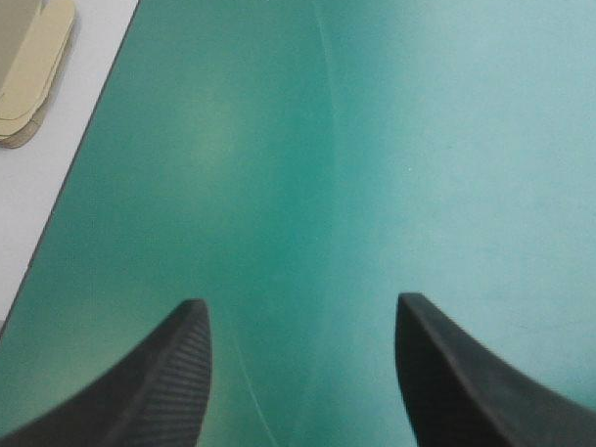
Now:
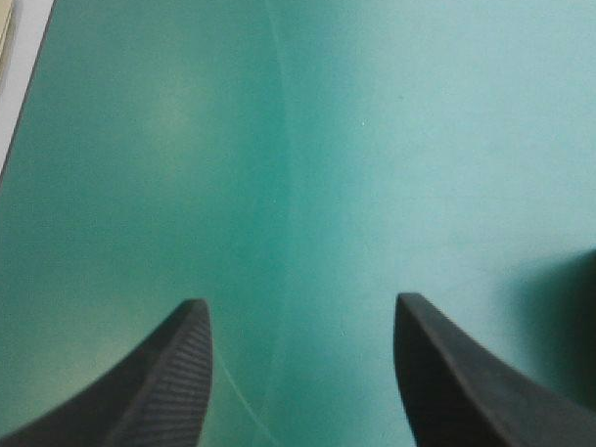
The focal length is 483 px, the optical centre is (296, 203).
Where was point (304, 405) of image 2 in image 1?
[333, 445]
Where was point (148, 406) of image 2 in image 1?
on the gripper
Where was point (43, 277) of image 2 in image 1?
[80, 290]
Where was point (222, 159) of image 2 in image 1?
[264, 186]
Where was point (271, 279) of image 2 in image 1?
[306, 310]
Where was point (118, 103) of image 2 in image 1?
[166, 124]
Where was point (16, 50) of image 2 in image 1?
[71, 66]
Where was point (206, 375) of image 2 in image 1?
on the gripper
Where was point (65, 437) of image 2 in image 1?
on the gripper
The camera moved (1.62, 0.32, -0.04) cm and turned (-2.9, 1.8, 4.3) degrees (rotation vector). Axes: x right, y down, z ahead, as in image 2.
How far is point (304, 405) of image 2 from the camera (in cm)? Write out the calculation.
Match in image 1: (333, 445)
Lens distortion: small
Without the rotation = (333, 445) rotated by (2.9, -1.8, -4.3) degrees = (334, 412)
Shift in x = 334 − 304 = 30 px
Pixels from centre = 334 − 296 = 38 px
Depth = (focal length × move right − pixels from centre × move ahead) ÷ shift = (483 × 1.62 − 38 × (-0.04)) ÷ 30 = (782.46 − (-1.52)) ÷ 30 = 783.98 ÷ 30 = 26.1 cm
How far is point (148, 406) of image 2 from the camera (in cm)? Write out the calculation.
Match in image 1: it moves with the camera, so can't triangulate
Depth by eye ≈ 7.7 cm
